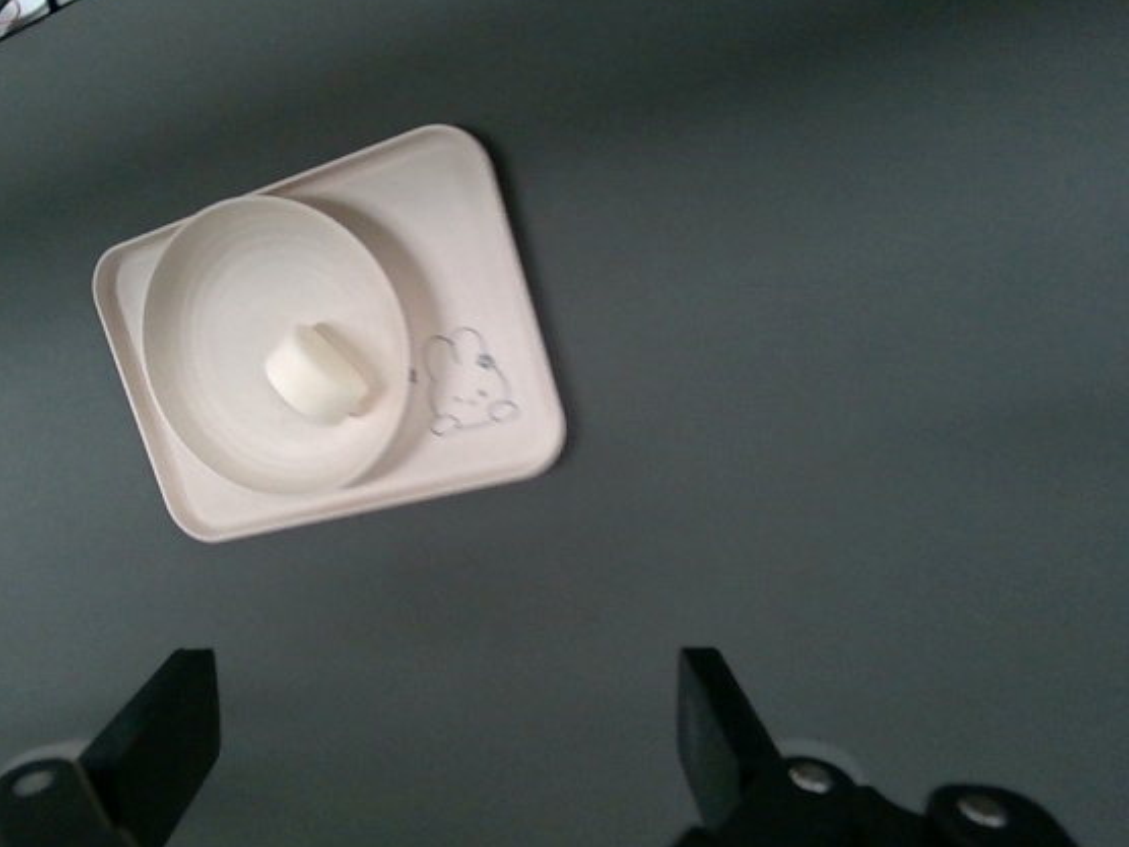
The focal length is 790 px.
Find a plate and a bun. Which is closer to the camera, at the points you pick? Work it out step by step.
Plate: pixel (216, 366), depth ≈ 53.8 cm
Bun: pixel (317, 372), depth ≈ 48.8 cm
Compare the depths: 48.8 < 53.8
Answer: bun
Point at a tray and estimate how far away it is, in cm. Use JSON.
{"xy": [500, 315], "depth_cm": 47.6}
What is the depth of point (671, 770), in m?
0.511
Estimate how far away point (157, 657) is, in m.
0.609
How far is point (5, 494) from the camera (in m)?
0.616
